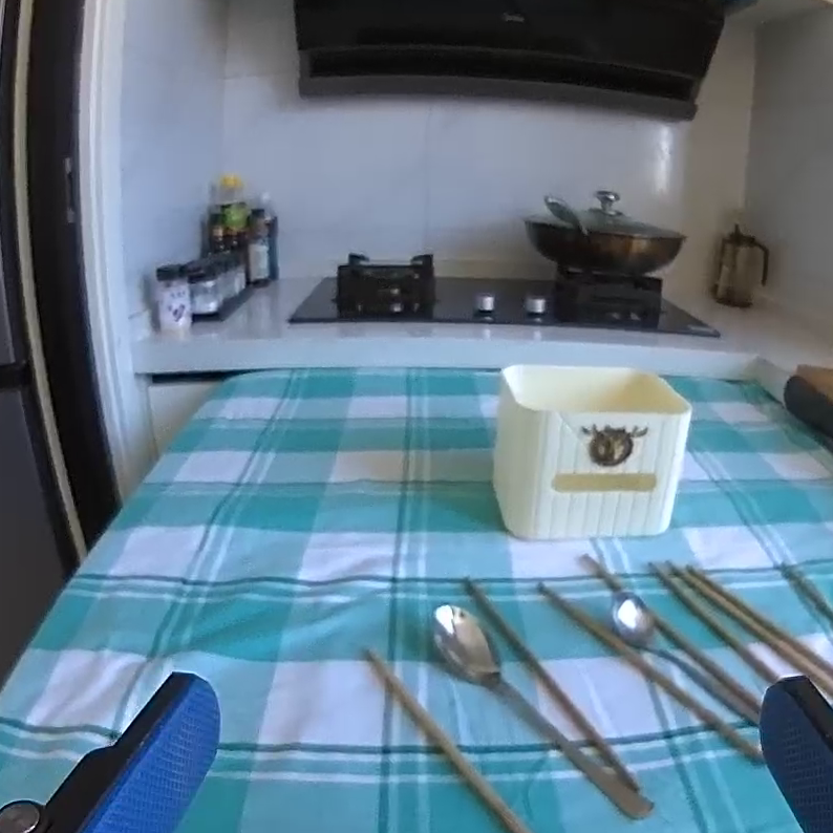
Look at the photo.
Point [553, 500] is 0.039 meters above the tabletop.
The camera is 0.311 meters above the tabletop.
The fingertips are 0.218 meters off the tabletop.
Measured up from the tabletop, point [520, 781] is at 0.000 meters.
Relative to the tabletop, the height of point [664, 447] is 0.091 meters.
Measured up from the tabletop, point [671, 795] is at 0.000 meters.
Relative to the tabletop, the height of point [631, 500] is 0.038 meters.
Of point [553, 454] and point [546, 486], point [553, 454] is higher.
